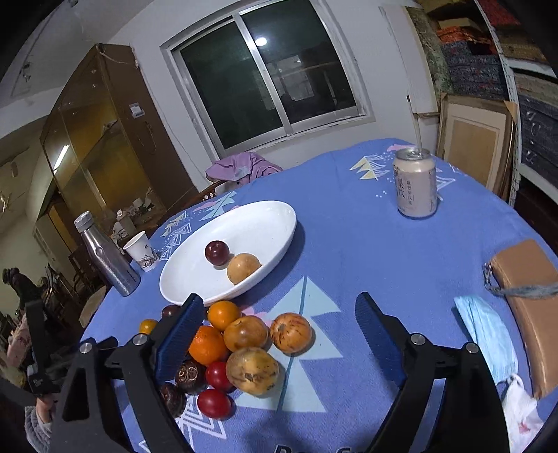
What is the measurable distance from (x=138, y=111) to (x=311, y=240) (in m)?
1.449

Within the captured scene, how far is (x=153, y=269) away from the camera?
454mm

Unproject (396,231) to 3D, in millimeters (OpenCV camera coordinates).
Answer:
(156, -8, 261)

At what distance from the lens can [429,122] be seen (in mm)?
1040

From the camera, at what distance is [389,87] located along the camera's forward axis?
98.8cm

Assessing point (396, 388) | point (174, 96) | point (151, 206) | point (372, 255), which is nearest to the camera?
point (396, 388)

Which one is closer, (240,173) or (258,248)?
(258,248)

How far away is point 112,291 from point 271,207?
0.482 m

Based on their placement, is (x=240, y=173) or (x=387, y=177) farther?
(x=240, y=173)

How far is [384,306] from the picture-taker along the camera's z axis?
0.608 ft

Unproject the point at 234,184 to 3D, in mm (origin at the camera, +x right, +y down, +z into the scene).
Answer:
(-311, -359, 1400)

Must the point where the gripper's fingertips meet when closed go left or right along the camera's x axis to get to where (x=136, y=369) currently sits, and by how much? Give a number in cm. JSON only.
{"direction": "left", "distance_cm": 4.9}

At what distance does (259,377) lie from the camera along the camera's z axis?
0.145 m

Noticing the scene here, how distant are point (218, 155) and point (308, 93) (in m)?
0.807

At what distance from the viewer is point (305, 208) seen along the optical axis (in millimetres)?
401

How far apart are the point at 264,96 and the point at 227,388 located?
5.181ft

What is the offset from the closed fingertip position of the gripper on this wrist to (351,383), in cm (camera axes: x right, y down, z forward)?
(5.6, 8.2, 0.9)

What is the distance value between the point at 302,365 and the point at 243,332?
0.062 m

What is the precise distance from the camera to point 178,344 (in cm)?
7.6

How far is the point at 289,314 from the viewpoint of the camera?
0.193 meters

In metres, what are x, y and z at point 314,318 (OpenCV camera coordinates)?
(0.035, 0.083, 0.209)

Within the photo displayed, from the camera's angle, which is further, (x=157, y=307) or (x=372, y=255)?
(x=157, y=307)

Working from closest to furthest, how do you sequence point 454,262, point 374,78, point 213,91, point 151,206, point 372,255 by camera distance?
point 454,262 < point 372,255 < point 374,78 < point 213,91 < point 151,206

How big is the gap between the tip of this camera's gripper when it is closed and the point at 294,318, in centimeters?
6.8

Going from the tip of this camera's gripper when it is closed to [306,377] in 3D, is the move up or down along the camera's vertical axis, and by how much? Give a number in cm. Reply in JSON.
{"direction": "down", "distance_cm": 8.6}

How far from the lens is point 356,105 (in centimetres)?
120.6

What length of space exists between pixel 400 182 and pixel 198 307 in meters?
0.274
